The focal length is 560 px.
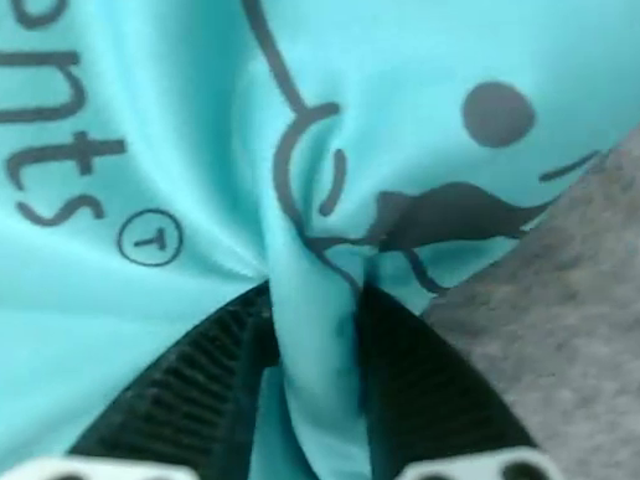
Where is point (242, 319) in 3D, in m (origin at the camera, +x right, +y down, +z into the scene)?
(-0.016, 0.016, 0.114)

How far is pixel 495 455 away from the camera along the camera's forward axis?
0.08 metres

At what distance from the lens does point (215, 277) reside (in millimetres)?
125

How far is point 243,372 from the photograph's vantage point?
0.10m

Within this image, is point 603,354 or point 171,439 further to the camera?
point 603,354

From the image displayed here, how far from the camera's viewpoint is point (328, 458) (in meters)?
0.14

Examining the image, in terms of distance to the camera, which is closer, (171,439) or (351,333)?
(171,439)

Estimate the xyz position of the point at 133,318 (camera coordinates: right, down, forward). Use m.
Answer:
(-0.042, 0.018, 0.130)

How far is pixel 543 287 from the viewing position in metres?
0.11

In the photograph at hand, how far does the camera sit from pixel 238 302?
0.389 feet

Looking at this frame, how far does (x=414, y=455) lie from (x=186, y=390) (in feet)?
0.13

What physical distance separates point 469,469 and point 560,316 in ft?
0.16

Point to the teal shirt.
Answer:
[204,104]

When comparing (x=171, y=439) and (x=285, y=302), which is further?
(x=285, y=302)

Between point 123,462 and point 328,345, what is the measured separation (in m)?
0.05

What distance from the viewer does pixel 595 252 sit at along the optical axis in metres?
0.11

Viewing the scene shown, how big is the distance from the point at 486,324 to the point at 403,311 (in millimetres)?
18

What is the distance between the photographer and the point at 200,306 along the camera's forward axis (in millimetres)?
128
